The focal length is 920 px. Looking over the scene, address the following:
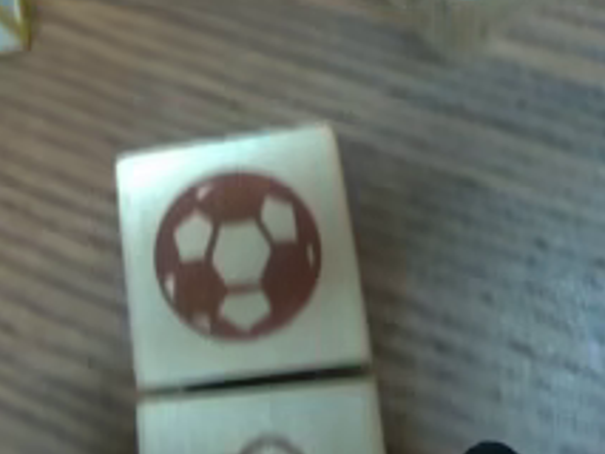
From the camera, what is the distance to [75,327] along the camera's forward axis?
148mm

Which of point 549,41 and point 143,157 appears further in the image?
point 549,41

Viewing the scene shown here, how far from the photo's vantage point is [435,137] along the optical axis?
0.148 meters

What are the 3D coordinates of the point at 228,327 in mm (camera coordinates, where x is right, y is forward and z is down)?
(-9, 116, 12)

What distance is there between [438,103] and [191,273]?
5.4 cm

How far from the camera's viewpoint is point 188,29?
154 millimetres

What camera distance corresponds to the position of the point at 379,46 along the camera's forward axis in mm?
150

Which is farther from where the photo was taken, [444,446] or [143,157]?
[444,446]

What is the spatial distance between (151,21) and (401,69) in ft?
0.141

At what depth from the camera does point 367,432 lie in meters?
0.113

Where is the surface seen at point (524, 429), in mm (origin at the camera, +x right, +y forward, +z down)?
(32, 140, 29)

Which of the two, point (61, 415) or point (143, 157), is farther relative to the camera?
point (61, 415)

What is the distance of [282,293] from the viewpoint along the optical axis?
116 mm

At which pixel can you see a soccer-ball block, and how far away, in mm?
(240, 251), 117 mm

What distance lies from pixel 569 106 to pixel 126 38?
73mm

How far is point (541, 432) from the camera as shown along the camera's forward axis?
0.460 feet

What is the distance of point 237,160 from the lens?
0.390 ft
